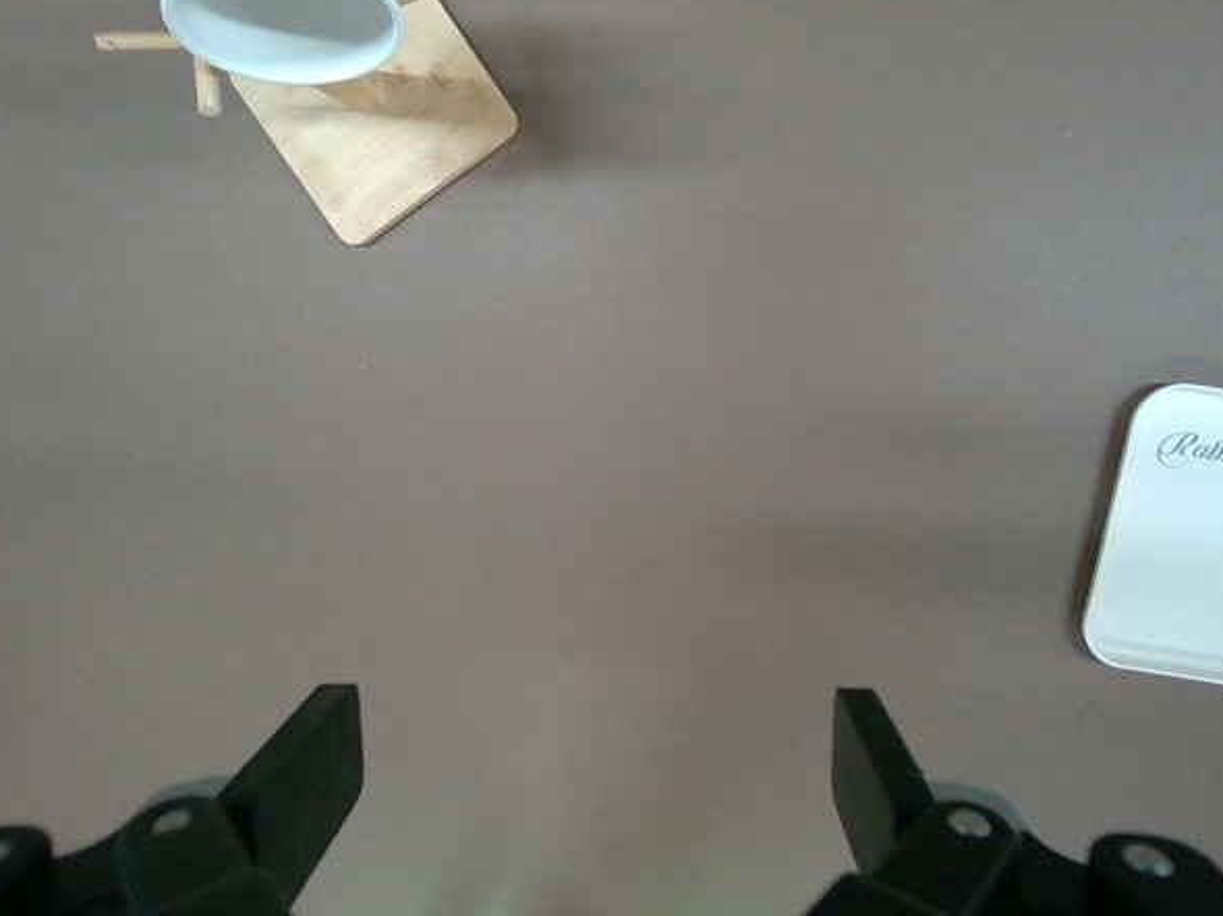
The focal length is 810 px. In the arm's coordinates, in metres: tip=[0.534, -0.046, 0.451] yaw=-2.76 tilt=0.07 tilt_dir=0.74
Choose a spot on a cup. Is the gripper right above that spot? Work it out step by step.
Cup: pixel (278, 7)
Going straight down, the gripper lands at: (671, 442)
Error right in the image ≈ -0.170 m
Error up in the image ≈ 0.235 m
Image right, in the arm's axes = (cos(yaw), sin(yaw)) = (cos(-2.76), sin(-2.76)) = (-0.928, -0.372)
Image up, in the arm's axes = (-sin(yaw), cos(yaw)) = (0.372, -0.928)
Move = error right × image right + error up × image up = -0.170 × (-0.928, -0.372) + 0.235 × (0.372, -0.928) = (0.245, -0.155) m
Goal = tip + move = (0.534, -0.046) + (0.245, -0.155) = (0.779, -0.201) m
Length of the move = √(0.245² + (-0.155)²) = 0.290 m
Lined up (within 0.02 m)? 0.290 ≥ 0.02, so no
